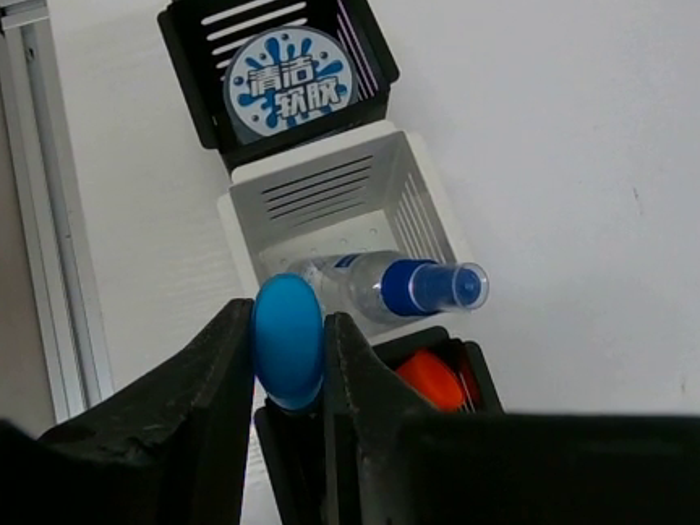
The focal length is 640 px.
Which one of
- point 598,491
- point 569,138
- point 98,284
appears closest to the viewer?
point 598,491

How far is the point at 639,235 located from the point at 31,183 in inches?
14.14

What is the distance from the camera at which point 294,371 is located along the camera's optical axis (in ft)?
0.439

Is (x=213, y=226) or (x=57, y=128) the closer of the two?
(x=213, y=226)

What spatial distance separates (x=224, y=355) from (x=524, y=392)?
0.256 m

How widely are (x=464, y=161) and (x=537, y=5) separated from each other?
11.3cm

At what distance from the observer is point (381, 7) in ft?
1.270

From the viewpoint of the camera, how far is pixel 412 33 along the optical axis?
1.259 feet

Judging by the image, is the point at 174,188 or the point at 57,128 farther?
the point at 57,128

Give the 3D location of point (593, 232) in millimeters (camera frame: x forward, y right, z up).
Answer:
(358, 134, 17)

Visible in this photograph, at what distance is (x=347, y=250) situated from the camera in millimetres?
349

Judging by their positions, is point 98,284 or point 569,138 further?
point 569,138

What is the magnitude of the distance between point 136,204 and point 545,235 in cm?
22.9

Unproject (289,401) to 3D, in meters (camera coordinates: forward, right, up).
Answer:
(0.135, -0.013, -0.029)

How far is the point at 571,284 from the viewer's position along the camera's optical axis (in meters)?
0.350

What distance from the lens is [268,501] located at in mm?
319

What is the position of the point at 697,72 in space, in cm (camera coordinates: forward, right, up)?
(38.1, 20.4, 11.2)

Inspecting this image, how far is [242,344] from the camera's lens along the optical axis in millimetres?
128

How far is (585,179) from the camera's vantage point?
0.365 m

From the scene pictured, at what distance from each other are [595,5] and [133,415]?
1.302ft

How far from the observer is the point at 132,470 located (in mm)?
62

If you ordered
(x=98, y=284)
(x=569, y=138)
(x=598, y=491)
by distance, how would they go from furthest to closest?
(x=569, y=138)
(x=98, y=284)
(x=598, y=491)

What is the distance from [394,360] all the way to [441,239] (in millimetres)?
53
